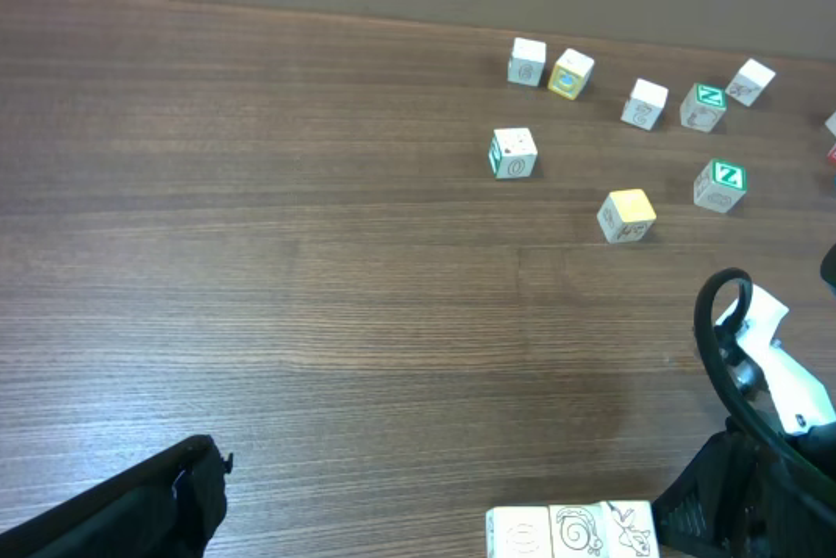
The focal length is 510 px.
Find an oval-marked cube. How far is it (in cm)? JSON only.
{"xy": [721, 182], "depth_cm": 42.3}
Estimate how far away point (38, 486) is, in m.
0.271
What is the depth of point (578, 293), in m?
0.383
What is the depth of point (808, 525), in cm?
7.0
